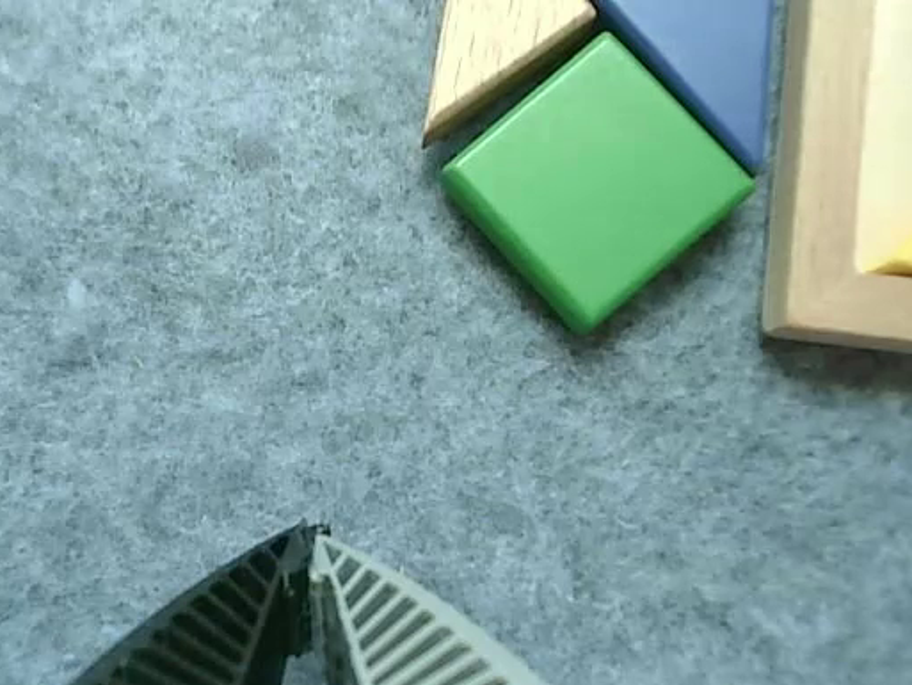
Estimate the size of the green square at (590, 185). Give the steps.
True size ≈ 3.6 cm
Edge pixels: (509, 258), (681, 105)
Size in pixels = √((681 − 509)² + (258 − 105)²) = 230 px
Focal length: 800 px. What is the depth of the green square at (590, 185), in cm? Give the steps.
Depth = focal length × true size / size in pixels = 800 × 3.6 / 230 = 12.5 cm
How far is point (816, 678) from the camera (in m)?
0.127
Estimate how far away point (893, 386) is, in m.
0.131
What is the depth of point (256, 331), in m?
0.137
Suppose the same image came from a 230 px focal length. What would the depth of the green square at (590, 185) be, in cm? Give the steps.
Depth = focal length × true size / size in pixels = 230 × 3.6 / 230 = 3.6 cm
